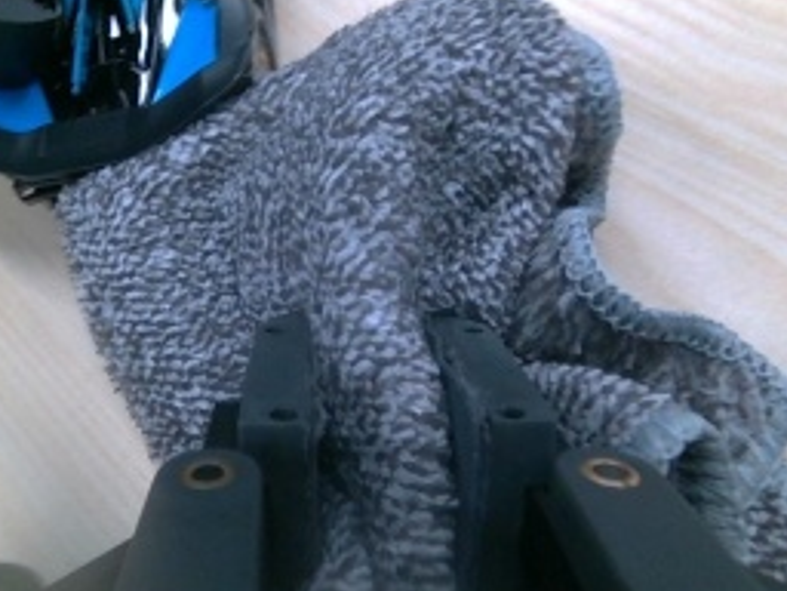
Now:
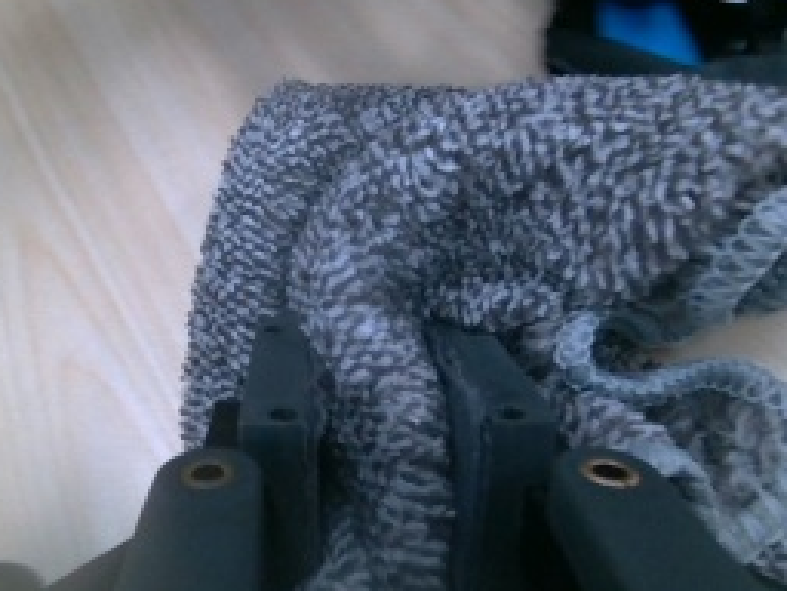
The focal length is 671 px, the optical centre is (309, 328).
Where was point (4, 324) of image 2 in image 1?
out of view
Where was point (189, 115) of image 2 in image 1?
out of view
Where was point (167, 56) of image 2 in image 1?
out of view
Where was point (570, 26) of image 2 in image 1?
moved
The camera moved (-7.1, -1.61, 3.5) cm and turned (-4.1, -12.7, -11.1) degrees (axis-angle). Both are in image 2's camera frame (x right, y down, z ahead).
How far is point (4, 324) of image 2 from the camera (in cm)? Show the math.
In image 1: out of view, so can't triangulate
Depth ≈ 16.7 cm
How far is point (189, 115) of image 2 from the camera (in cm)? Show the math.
In image 1: out of view, so can't triangulate
Depth ≈ 17.2 cm
